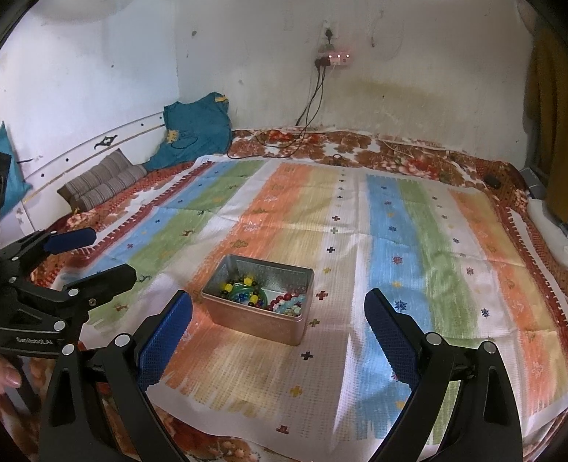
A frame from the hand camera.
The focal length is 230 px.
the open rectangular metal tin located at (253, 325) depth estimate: 0.278 m.
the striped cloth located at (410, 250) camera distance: 0.424 m.
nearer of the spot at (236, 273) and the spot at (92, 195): The spot at (236, 273).
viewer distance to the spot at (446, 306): 0.303 m.
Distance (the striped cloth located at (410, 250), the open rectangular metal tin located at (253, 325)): 0.351 m.
